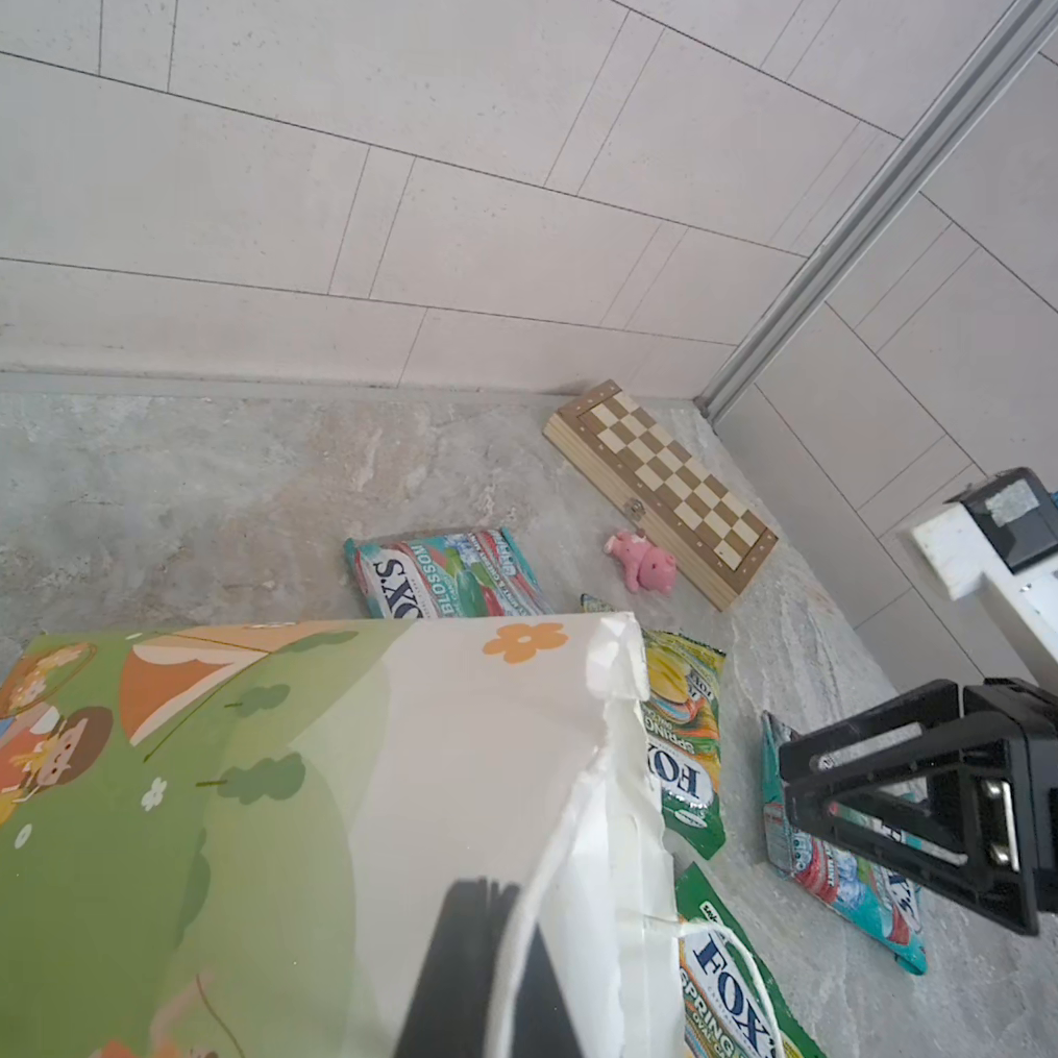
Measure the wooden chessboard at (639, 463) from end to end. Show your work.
Real size ≈ 24.2 cm
Edges: (575, 399), (753, 577)
Apparent size = √((753 - 575)² + (577 - 399)²) = 252 px
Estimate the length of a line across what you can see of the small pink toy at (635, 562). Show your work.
Real size ≈ 7.0 cm
Edges: (607, 543), (672, 587)
Apparent size = √((672 - 607)² + (587 - 543)²) = 78 px
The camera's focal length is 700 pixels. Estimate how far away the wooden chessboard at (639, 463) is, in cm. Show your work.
Depth = focal length · real size / apparent size = 700 · 24.2 / 252 = 67.2 cm
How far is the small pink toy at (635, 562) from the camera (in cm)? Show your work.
Depth = focal length · real size / apparent size = 700 · 7.0 / 78 = 62.8 cm
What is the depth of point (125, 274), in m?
0.502
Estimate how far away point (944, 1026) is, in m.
0.497
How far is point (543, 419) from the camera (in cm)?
73.1
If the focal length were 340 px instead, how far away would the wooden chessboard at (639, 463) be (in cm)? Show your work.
Depth = focal length · real size / apparent size = 340 · 24.2 / 252 = 32.7 cm
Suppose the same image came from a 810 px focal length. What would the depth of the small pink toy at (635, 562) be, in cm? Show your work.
Depth = focal length · real size / apparent size = 810 · 7.0 / 78 = 72.7 cm
